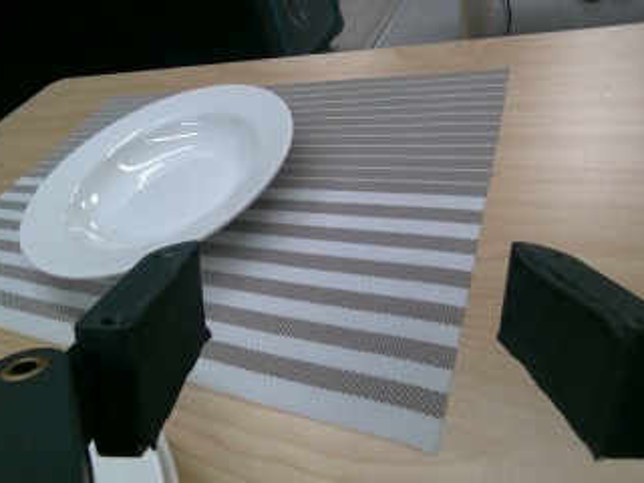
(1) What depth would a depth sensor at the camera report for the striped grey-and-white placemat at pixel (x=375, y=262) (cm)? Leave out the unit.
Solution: 25.0
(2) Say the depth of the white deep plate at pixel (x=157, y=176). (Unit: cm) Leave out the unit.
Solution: 36.5
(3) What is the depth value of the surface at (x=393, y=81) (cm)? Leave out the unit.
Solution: 38.2
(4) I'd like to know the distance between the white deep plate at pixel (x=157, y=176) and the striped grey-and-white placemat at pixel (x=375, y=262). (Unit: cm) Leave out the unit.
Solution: 21.4
